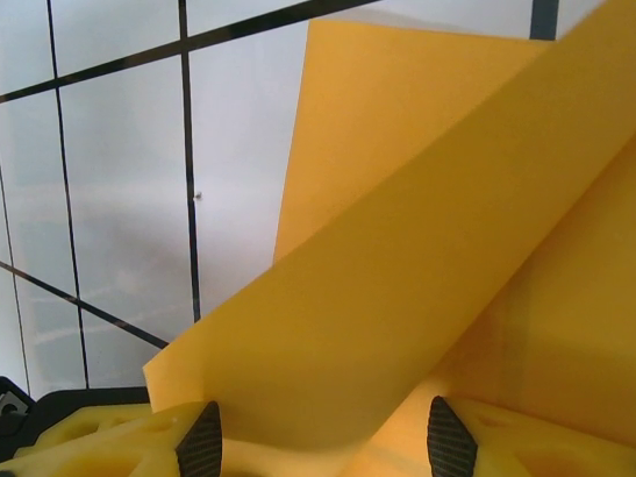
Q: The distance from the gripper fingertips to the paper at (x=408, y=262) is what?
(A) 12.7 centimetres
(B) 4.0 centimetres
(C) 7.1 centimetres
A: (B)
